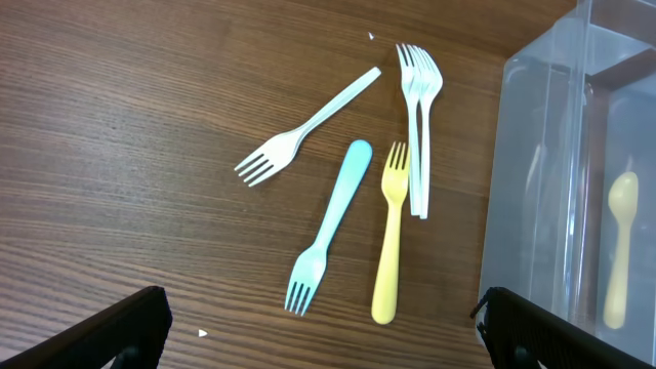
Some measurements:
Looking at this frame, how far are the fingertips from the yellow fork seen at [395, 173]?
22.3 cm
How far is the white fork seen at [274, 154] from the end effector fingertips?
20.5 cm
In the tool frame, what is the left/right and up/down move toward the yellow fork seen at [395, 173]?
Right: 6.1 cm, down: 5.3 cm
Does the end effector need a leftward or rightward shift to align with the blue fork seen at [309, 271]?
Left
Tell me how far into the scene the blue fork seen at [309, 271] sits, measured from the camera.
27.9 cm
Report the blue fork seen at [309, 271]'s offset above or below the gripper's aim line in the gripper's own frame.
Down: 11.6 cm
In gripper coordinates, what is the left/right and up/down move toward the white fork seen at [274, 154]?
Left: 4.6 cm, down: 3.0 cm
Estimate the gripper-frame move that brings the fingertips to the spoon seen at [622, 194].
Right: 31.8 cm, down: 9.3 cm, forward: 24.5 cm
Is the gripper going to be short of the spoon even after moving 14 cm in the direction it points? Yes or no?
Yes
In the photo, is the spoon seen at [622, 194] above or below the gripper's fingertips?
Above
